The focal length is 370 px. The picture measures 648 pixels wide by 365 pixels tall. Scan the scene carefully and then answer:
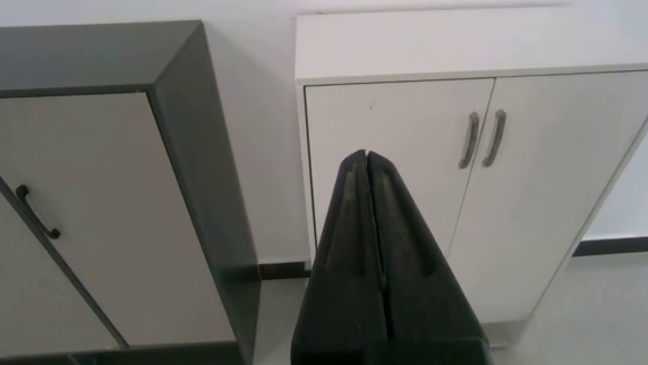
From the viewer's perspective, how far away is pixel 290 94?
753mm

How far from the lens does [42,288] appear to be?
2.304 feet

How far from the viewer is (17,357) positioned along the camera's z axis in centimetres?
87.7

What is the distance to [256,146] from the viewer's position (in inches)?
32.85

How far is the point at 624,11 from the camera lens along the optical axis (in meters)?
0.689

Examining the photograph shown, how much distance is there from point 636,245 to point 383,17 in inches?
43.26

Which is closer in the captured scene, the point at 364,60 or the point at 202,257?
the point at 364,60

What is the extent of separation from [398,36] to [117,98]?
1.243 feet

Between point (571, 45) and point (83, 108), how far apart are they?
2.079ft

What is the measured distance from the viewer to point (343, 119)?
484mm

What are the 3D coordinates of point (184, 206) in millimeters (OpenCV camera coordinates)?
(-206, 36, 569)

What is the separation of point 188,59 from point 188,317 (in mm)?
507

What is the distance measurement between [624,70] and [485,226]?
29.4 centimetres

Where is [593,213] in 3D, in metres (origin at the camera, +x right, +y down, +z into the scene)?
(0.446, 0.052, 0.619)

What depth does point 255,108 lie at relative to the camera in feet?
2.539

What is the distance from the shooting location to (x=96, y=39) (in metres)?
0.588

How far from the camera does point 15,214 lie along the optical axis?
578mm

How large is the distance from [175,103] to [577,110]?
533 millimetres

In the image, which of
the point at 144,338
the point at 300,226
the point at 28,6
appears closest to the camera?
the point at 28,6

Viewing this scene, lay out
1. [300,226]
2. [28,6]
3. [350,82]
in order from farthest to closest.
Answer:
[300,226]
[28,6]
[350,82]

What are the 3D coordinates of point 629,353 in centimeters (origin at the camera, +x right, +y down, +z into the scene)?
(76.8, 42.9, 94.1)

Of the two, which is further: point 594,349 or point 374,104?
point 594,349

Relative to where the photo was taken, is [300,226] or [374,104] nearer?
[374,104]
